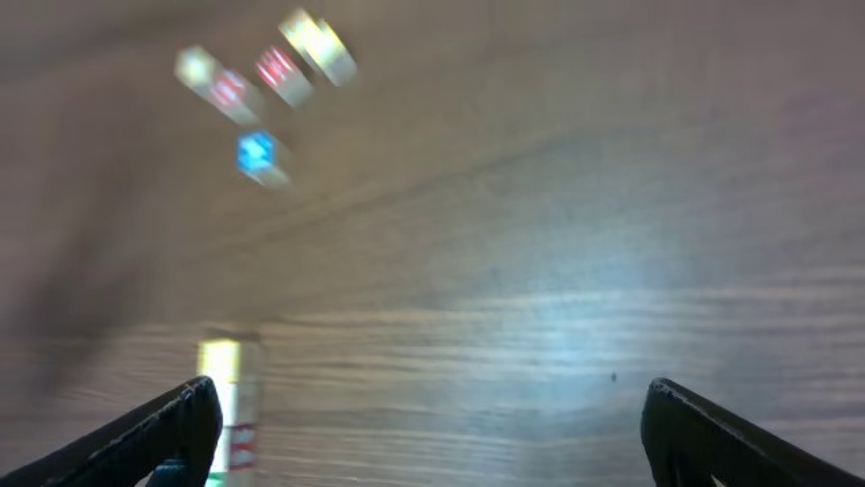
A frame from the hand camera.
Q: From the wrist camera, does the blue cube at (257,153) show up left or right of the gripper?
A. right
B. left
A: B.
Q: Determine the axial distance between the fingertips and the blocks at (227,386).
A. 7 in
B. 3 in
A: A.
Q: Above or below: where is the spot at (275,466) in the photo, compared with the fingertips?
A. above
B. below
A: B.
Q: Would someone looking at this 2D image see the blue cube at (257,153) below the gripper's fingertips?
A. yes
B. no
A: B.
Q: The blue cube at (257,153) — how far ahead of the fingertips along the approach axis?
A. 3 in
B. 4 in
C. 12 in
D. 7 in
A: C.
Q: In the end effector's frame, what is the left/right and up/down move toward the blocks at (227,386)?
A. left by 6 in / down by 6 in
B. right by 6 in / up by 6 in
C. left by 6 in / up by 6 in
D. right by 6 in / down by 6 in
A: A.
